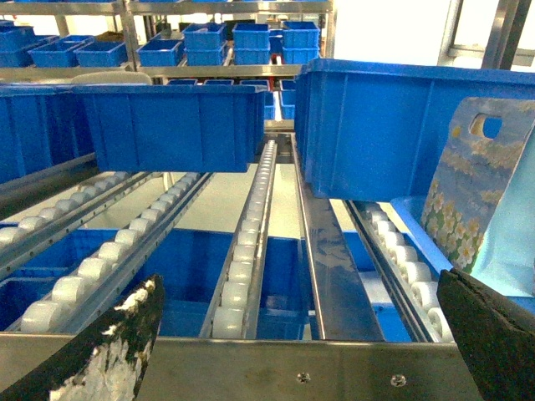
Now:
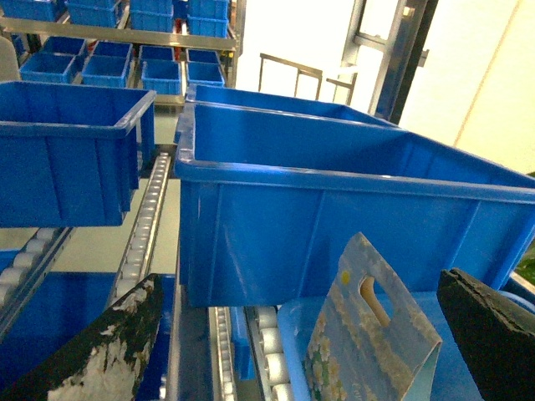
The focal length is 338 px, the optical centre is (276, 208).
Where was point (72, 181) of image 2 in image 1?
[213, 132]
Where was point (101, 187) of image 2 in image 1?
[234, 138]
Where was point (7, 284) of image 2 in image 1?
[172, 194]
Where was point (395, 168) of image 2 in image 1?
hidden
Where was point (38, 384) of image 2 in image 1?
on the gripper
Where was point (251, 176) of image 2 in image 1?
[371, 68]
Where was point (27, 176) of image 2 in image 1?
[183, 128]
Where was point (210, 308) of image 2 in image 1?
[330, 201]
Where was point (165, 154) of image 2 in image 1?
[272, 141]
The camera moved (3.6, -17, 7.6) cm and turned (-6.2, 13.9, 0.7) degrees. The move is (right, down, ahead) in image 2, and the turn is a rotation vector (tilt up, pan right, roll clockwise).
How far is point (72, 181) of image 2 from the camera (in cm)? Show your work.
Match in image 1: (213, 132)
Lens distortion: small
Corrected for the turn = (213, 132) rotated by (6.2, -13.9, -0.7) degrees = (117, 86)
Disparity in y = 86 - 181 = -95 px
Pixels from centre = 86 - 208 = -122 px
Depth = (focal length * move down - pixels from centre * move ahead) / disparity = (338 * (-17) - (-122) * 7.6) / (-95) = (-5746 - (-927.2)) / (-95) = -4818.8 / (-95) = 50.7 cm
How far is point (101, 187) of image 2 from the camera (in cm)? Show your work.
Match in image 1: (234, 138)
Lens distortion: small
Corrected for the turn = (234, 138) rotated by (6.2, -13.9, -0.7) degrees = (142, 94)
Disparity in y = 94 - 187 = -93 px
Pixels from centre = 94 - 208 = -114 px
Depth = (focal length * move down - pixels from centre * move ahead) / disparity = (338 * (-17) - (-114) * 7.6) / (-93) = (-5746 - (-866.4)) / (-93) = -4879.6 / (-93) = 52.5 cm
